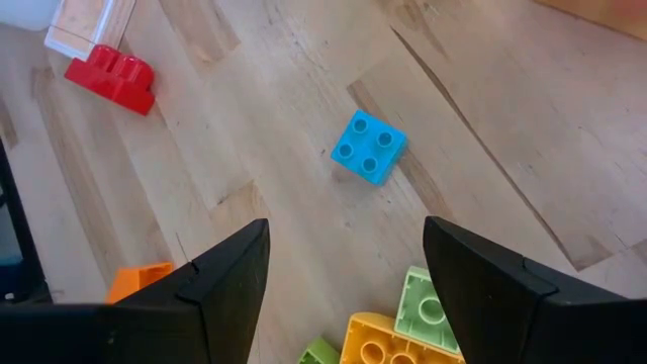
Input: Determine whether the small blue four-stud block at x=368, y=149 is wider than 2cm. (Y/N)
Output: Y
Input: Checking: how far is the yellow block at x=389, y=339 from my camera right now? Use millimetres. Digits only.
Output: 173
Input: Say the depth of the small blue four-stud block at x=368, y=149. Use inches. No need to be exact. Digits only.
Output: 7
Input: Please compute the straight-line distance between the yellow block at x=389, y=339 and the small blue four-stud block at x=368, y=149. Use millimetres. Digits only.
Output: 102
